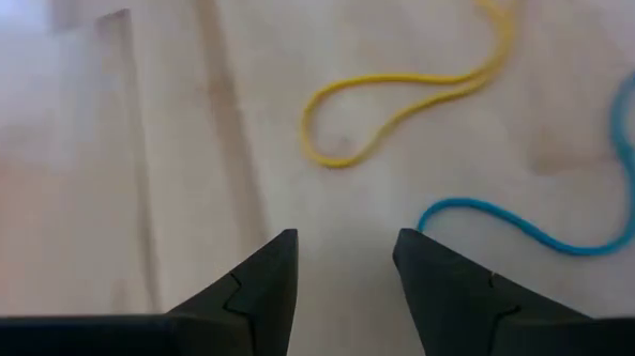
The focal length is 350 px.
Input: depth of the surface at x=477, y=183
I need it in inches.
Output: about 4.4 in
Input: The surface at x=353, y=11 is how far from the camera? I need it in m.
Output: about 0.142 m
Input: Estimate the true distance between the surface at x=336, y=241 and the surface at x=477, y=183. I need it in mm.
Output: about 49 mm
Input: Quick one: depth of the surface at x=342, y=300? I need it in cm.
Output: about 11.0 cm
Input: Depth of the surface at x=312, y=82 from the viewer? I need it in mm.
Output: about 139 mm
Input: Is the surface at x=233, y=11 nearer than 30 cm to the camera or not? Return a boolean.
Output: true
